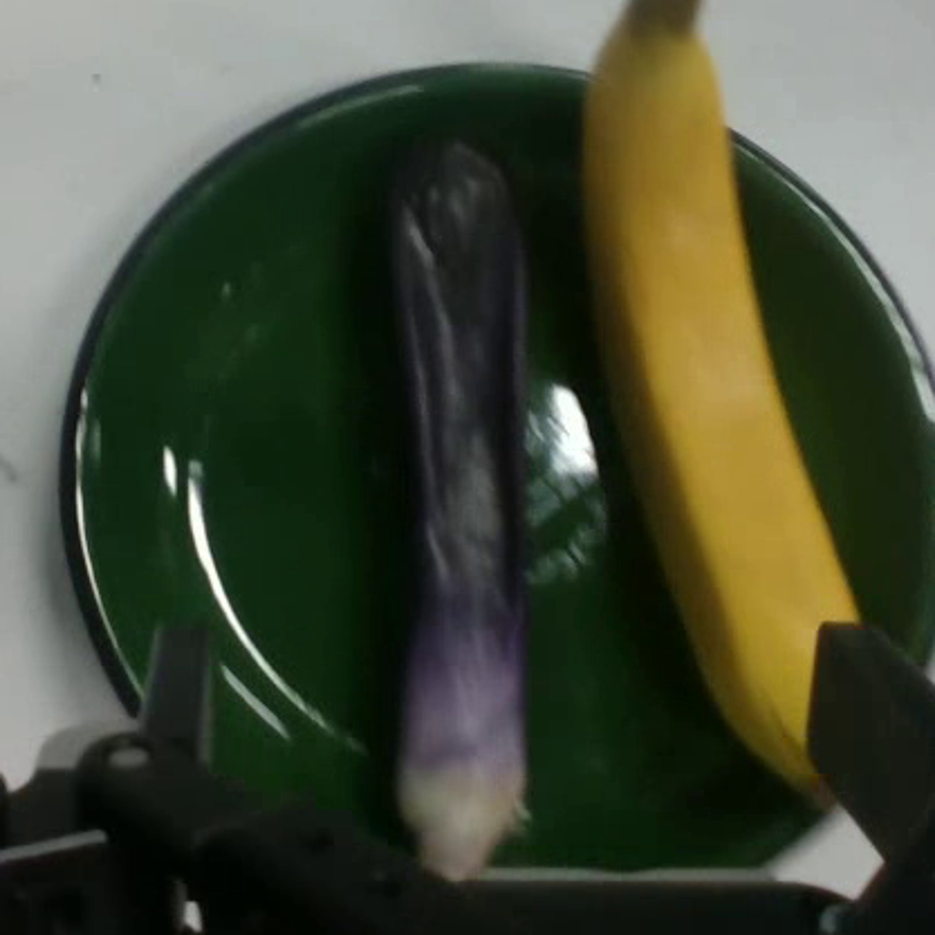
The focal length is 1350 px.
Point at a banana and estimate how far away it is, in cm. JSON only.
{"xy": [716, 460], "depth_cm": 33.0}
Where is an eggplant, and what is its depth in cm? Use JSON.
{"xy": [456, 263], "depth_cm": 35.3}
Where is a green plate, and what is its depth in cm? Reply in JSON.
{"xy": [238, 469], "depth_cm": 37.3}
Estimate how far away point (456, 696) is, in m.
0.32
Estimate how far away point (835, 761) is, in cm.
16.1
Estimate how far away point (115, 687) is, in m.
0.34
